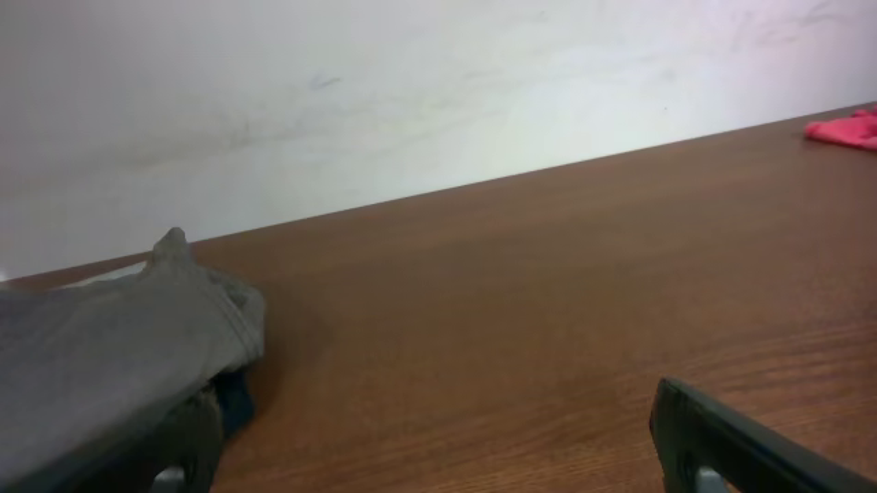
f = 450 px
Left or right of the claw is the shorts near (103, 348)?
Left
What's the along-axis gap between the gripper tips and the shorts near (103, 348)?
16.0 cm
